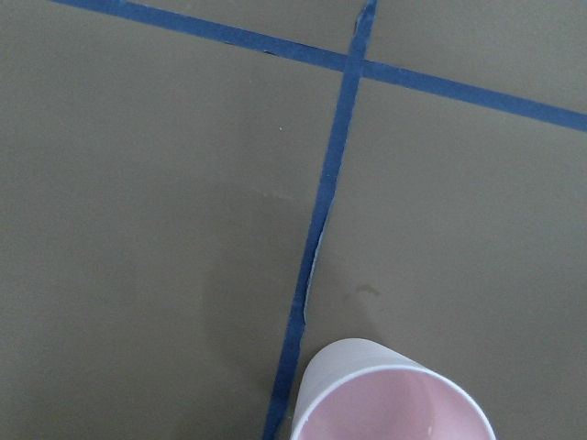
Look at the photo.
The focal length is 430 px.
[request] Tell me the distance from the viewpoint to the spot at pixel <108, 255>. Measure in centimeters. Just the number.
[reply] 23.0
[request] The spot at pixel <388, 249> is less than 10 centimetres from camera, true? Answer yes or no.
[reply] No.
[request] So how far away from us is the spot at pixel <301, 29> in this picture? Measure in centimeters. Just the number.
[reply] 23.7
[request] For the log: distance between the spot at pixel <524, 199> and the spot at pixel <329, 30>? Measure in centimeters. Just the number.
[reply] 14.3
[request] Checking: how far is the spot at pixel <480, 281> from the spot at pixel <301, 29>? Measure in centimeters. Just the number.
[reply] 17.1
